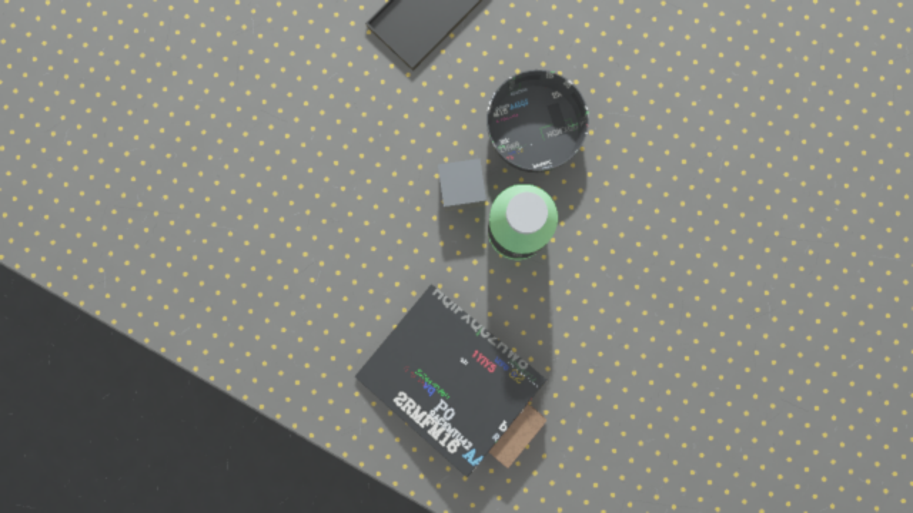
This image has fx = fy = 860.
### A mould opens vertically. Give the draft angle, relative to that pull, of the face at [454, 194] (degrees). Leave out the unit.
90

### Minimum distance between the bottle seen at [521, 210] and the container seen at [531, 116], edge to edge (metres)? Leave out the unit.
0.02

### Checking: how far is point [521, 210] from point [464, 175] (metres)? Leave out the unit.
0.11

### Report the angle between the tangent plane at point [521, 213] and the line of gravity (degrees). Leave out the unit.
90

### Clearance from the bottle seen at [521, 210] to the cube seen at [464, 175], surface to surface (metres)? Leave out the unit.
0.01

